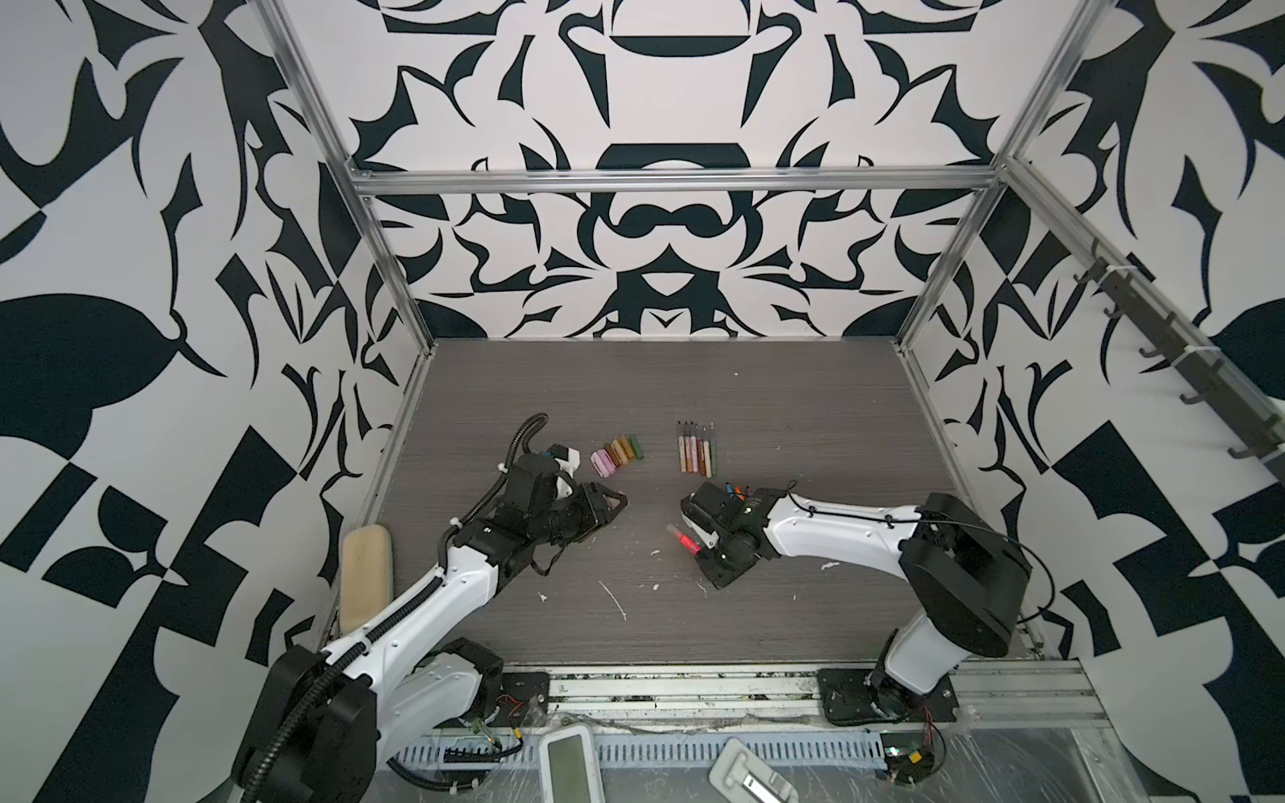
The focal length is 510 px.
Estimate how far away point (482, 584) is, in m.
0.56
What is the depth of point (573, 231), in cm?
105.8
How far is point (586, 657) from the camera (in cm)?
79.4
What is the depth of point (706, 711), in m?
0.74
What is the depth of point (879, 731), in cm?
73.3
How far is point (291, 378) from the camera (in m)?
0.81
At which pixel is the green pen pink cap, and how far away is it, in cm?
(714, 452), 102.5 cm
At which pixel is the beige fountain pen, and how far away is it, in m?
(680, 445), 1.036 m
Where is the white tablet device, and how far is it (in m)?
(567, 765), 0.667 m
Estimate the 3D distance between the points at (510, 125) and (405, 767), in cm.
100.5
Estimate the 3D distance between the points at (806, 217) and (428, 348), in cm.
92.5
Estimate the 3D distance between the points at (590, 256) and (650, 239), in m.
0.14
